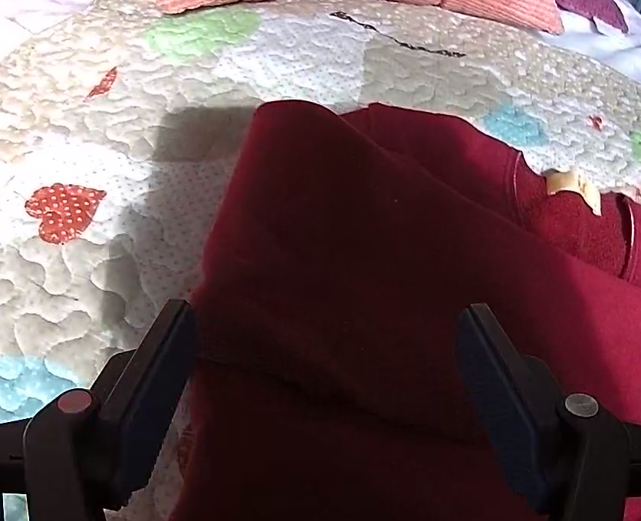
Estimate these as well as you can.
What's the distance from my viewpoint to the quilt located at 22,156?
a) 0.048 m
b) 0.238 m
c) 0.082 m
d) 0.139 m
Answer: b)
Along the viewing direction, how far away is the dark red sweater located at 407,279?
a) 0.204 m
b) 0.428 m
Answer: a)
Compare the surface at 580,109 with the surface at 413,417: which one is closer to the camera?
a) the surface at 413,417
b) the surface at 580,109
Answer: a)
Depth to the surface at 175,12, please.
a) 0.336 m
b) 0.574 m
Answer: a)
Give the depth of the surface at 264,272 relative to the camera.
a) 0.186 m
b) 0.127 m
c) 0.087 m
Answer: a)
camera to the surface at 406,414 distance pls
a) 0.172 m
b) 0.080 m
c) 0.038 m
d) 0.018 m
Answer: a)
